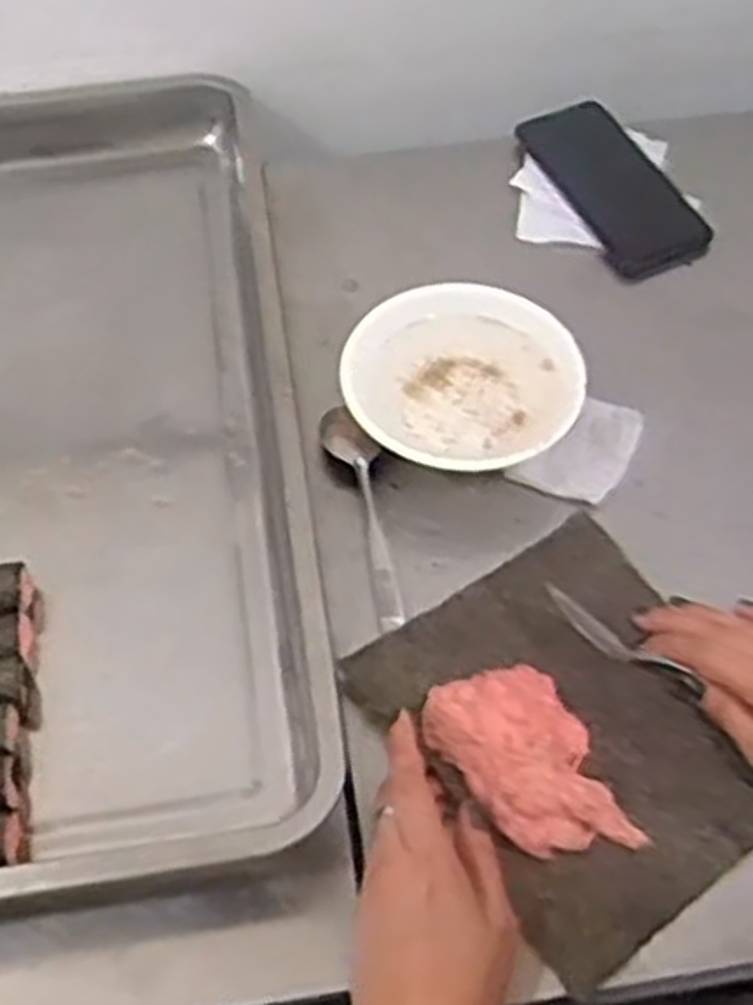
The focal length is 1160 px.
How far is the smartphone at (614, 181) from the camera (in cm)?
88.7
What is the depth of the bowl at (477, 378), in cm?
74.0
